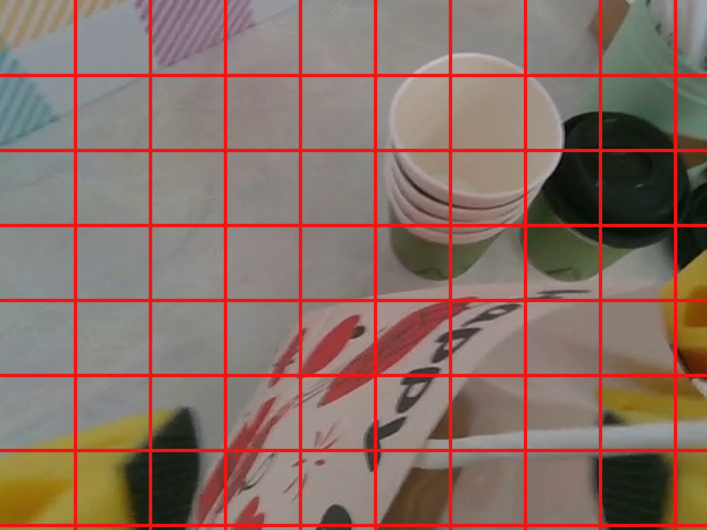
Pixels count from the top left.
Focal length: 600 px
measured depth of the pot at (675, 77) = 346 millimetres
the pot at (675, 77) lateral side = Right
